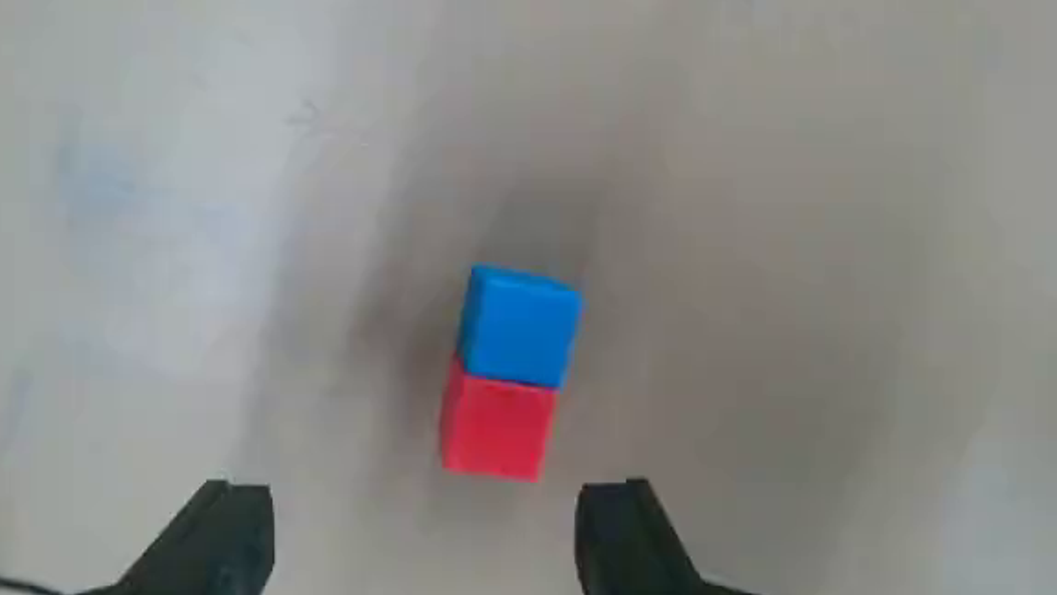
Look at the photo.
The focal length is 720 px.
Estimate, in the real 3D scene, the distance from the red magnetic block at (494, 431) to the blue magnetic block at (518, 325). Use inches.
~1.5 in
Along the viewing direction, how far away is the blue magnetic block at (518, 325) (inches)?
~9.8 in
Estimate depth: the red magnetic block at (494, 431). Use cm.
~24.8 cm
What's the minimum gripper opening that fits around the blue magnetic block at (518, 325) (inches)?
~1.5 in
